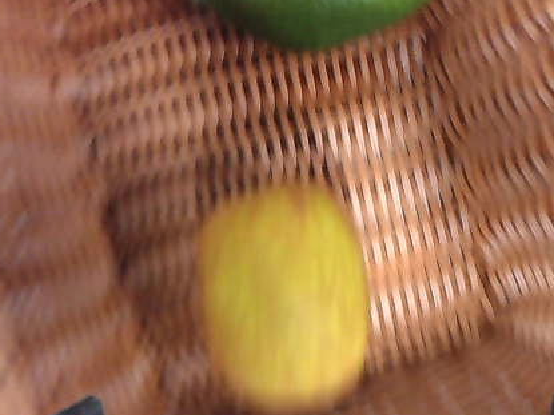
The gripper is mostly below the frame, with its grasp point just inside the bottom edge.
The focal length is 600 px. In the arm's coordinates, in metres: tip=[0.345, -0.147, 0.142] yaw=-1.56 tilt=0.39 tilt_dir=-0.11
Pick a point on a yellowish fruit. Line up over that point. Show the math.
Yellowish fruit: pixel (283, 296)
Where the gripper would land: (323, 367)
Gap right in the image ~ -0.013 m
Gap up in the image ~ 0.021 m
Image right, in the arm's axes = (cos(yaw), sin(yaw)) = (cos(-1.56), sin(-1.56)) = (0.011, -1.000)
Image up, in the arm's axes = (-sin(yaw), cos(yaw)) = (1.000, 0.011)
Move = gap right * image right + gap up * image up = -0.013 * (0.011, -1.000) + 0.021 * (1.000, 0.011) = (0.021, 0.013) m
Target = tip + move = (0.345, -0.147) + (0.021, 0.013) = (0.366, -0.134) m
Length of the move = sqrt(0.021**2 + 0.013**2) = 0.025 m
Lined up already (within 0.02 m)? 0.025 >= 0.02, so no
